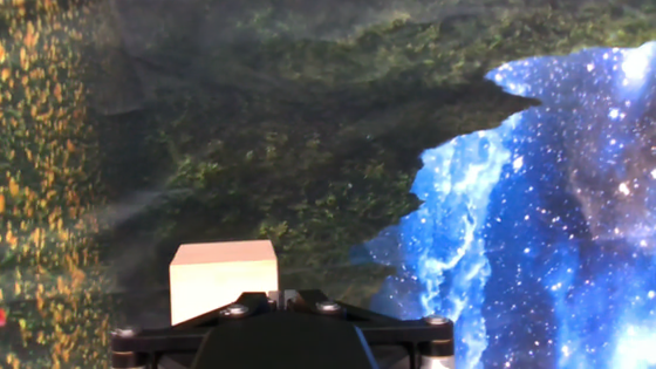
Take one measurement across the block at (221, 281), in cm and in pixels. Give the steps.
Actual size ~ 6.0 cm
Opposite edges: (170, 284), (278, 278)
Apparent size = sqrt((278 - 170)**2 + (284 - 278)**2) = 108 px
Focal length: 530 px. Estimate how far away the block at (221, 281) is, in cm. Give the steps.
Depth = focal length * actual size / apparent size = 530 * 6.0 / 108 = 29.4 cm
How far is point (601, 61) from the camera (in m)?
0.37
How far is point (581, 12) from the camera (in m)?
0.37
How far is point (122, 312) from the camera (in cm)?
34.9
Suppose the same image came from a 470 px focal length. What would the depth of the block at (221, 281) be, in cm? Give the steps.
Depth = focal length * actual size / apparent size = 470 * 6.0 / 108 = 26.1 cm
